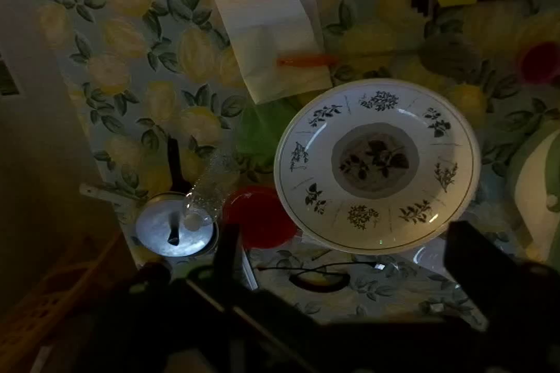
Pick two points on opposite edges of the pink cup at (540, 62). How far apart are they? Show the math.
Actual size ≈ 6.2 cm
Endpoints: (535, 45), (547, 83)
Apparent size = sqrt((547 - 535)^2 + (83 - 45)^2) = 40 px
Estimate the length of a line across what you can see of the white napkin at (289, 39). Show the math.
Actual size ≈ 14.2 cm
Endpoints: (235, 52), (321, 32)
Apparent size = sqrt((321 - 235)^2 + (52 - 32)^2) = 88 px
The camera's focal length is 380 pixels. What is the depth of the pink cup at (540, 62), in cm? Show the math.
Depth = focal length * actual size / apparent size = 380 * 6.2 / 40 = 58.9 cm
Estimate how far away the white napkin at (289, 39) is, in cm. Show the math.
Depth = focal length * actual size / apparent size = 380 * 14.2 / 88 = 61.3 cm
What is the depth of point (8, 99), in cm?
152.1
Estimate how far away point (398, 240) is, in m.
0.69
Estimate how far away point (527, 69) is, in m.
0.57
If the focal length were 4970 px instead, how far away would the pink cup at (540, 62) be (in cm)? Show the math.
Depth = focal length * actual size / apparent size = 4970 * 6.2 / 40 = 770.4 cm
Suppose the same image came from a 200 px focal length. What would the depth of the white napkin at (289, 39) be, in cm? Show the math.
Depth = focal length * actual size / apparent size = 200 * 14.2 / 88 = 32.3 cm
